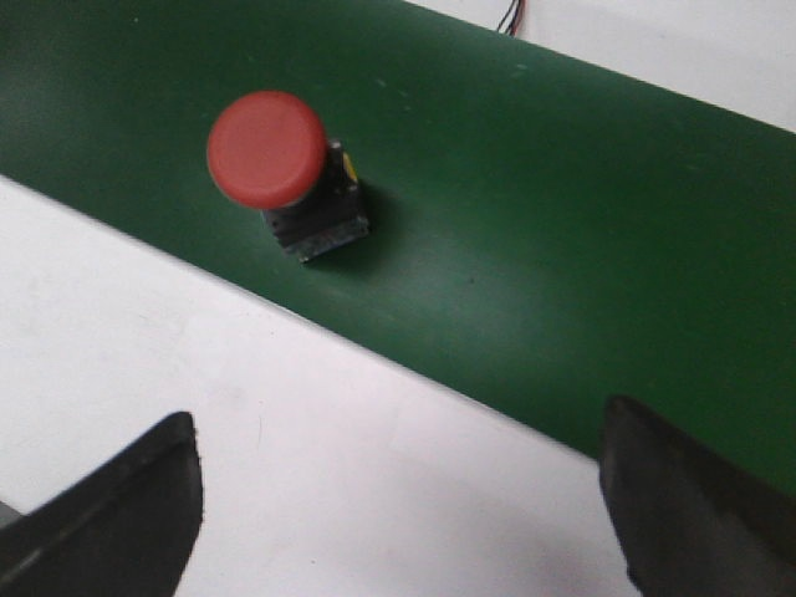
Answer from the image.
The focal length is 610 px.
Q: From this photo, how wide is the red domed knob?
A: 38 mm.
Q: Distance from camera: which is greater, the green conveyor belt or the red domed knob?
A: The green conveyor belt.
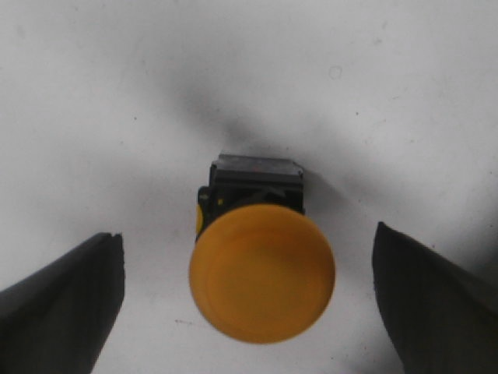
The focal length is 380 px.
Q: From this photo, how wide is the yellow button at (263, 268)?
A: 38 mm.
